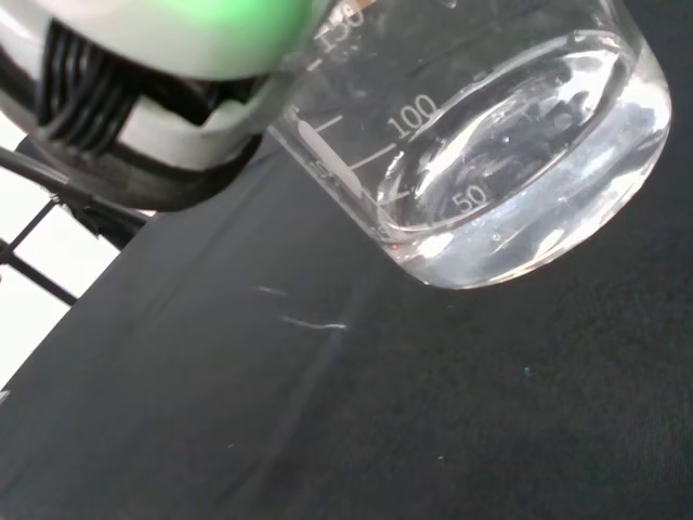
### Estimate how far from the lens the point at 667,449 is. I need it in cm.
14.4 centimeters

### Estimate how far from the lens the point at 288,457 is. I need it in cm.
23.4 centimeters

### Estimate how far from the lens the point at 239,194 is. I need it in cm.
56.7 centimeters

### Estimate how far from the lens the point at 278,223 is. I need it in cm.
43.8 centimeters

